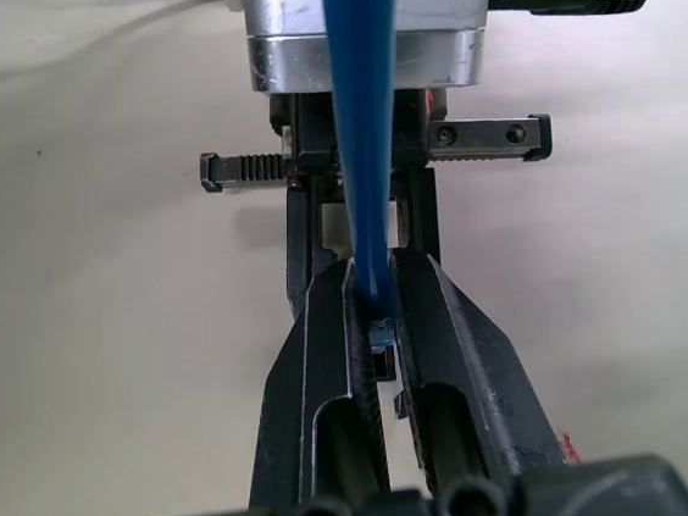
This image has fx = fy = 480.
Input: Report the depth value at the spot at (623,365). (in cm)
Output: 17.1
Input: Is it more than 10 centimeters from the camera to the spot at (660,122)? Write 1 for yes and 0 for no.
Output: 1
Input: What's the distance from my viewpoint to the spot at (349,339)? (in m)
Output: 0.073
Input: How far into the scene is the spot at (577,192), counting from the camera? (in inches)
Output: 7.5
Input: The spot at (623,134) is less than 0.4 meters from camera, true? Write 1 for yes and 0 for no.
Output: 1
